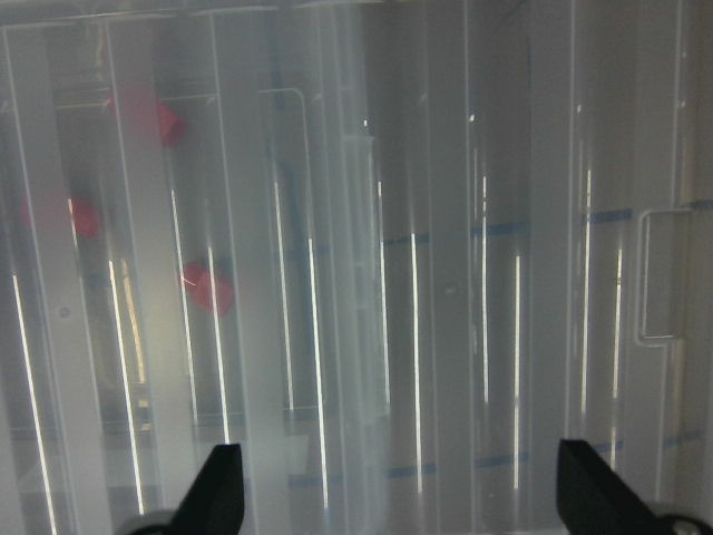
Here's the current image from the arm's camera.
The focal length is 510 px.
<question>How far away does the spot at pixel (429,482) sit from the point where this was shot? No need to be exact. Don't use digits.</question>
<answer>Fourteen inches.</answer>
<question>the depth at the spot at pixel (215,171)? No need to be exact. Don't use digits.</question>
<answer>Twelve inches.</answer>
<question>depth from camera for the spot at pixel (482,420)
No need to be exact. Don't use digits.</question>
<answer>Thirteen inches.</answer>
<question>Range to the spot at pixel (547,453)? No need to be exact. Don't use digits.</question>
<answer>Fourteen inches.</answer>
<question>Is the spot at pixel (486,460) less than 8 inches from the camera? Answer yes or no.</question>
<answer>No.</answer>
